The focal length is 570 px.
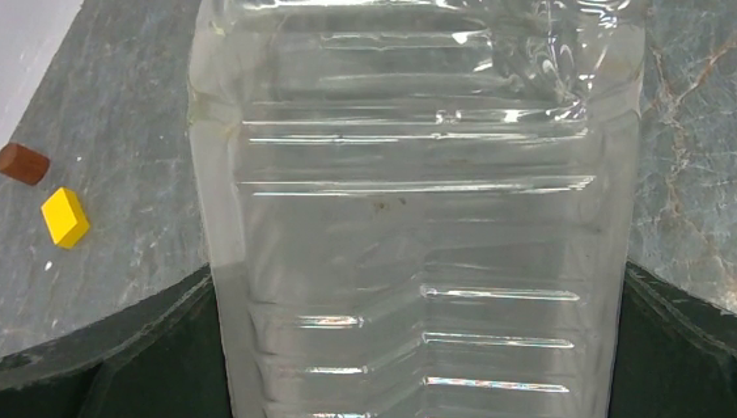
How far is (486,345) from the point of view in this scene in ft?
0.333

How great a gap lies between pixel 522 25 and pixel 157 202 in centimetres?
41.2

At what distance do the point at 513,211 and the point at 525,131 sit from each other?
1.3cm

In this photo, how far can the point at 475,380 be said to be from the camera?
10.5 cm

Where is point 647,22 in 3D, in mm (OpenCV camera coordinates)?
(161, -108, 307)

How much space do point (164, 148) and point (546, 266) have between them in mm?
430

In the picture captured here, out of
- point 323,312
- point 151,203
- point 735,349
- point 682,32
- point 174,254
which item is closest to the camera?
point 735,349

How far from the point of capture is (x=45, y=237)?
503 mm

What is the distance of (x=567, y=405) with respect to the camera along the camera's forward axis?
106mm

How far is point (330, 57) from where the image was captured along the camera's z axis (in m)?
0.086

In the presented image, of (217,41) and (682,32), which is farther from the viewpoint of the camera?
(682,32)

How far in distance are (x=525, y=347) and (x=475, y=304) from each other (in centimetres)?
1.3

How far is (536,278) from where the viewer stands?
3.73 inches

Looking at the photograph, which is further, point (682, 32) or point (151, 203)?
point (151, 203)

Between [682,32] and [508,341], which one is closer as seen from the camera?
[508,341]

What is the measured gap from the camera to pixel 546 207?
0.089 metres

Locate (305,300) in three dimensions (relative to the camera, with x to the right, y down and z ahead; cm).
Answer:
(-1.0, 1.6, 9.9)

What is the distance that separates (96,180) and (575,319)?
19.02 inches

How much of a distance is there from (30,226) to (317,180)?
0.512m

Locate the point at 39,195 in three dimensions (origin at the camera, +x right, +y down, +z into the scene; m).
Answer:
(-0.287, -0.012, 0.530)

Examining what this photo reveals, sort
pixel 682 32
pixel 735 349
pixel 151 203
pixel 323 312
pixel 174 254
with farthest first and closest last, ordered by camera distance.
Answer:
pixel 151 203
pixel 174 254
pixel 682 32
pixel 323 312
pixel 735 349

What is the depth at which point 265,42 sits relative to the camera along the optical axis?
0.087 meters

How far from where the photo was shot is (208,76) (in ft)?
0.301
